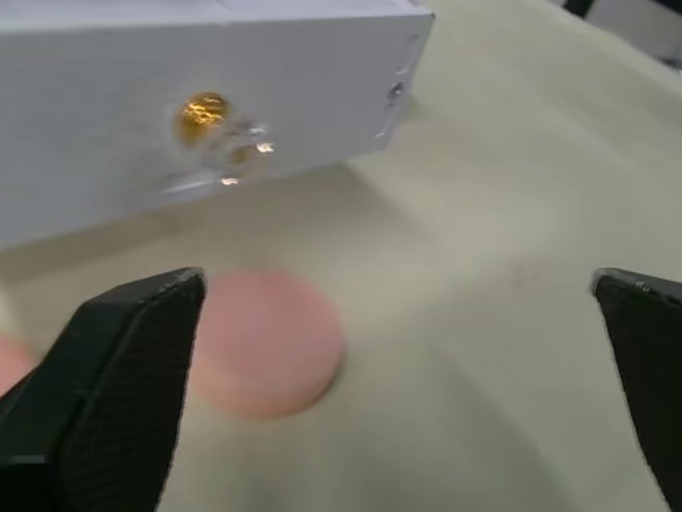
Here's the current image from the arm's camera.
### Where along the depth axis is the point at (x=483, y=384), counting from the camera? I need it in centimeters. Digits only.
20.5

### Could you tell me how far apart the point at (x=483, y=384) and the point at (x=123, y=31) really are? I need it in centimeters. Digits only.
16.0

### the depth at the point at (x=78, y=378)? I need it in centimeters. Digits only.
6.2

### Along the viewing direction, how far away is the point at (x=123, y=31)? I need it in centimeters. Digits only.
10.6

### Depth estimate for the point at (x=185, y=322), please. I need it in centimeters. Digits only.
9.0

### The point at (x=378, y=49) is it farther from camera than the point at (x=625, y=351)?
yes

### From where this photo was taken, how far away is the point at (x=486, y=419)? I need it in centimeters. Digits only.
19.4

